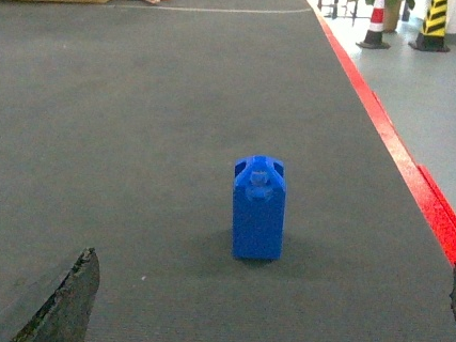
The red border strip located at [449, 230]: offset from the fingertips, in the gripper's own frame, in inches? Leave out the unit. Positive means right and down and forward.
[8.1, 8.4, 10.3]

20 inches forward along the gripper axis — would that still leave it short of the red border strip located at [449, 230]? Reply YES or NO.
NO

